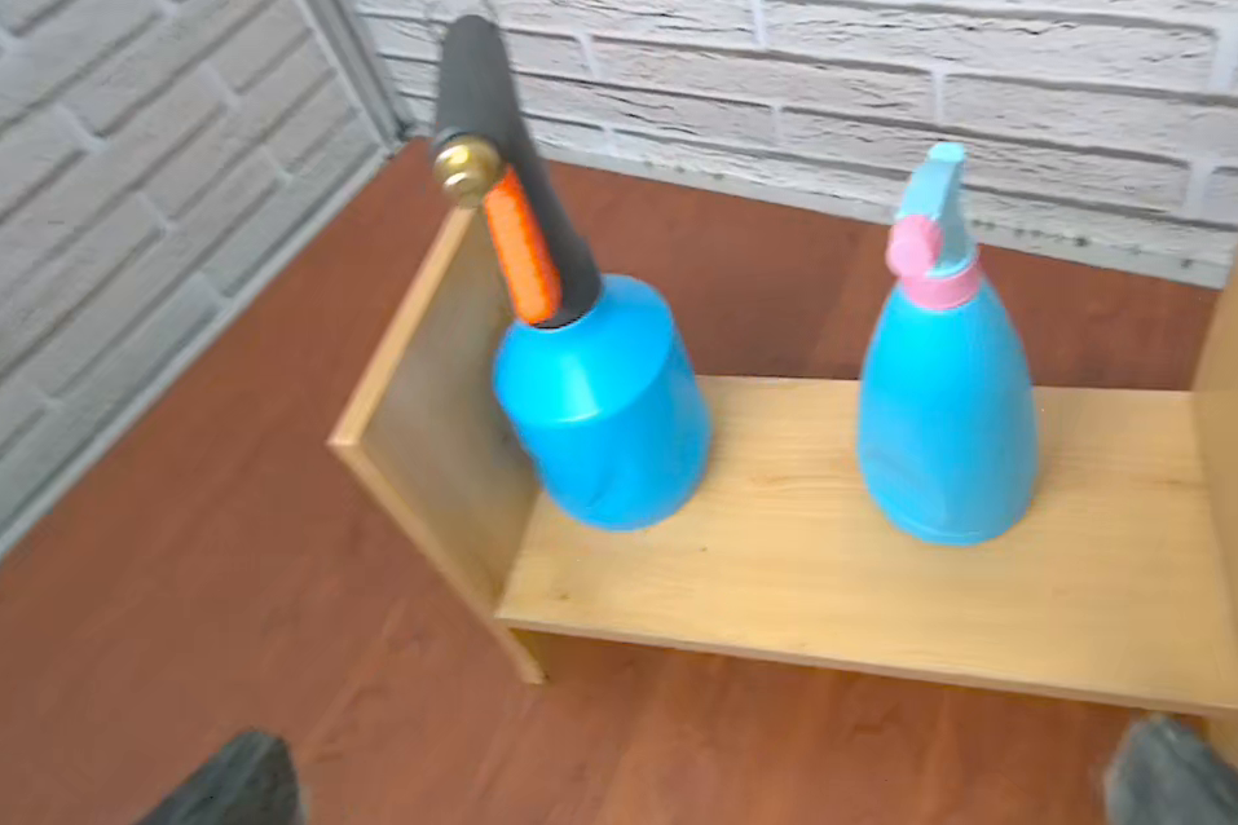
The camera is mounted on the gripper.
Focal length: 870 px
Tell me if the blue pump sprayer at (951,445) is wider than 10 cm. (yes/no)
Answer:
no
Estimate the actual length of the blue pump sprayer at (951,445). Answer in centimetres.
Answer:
18.3
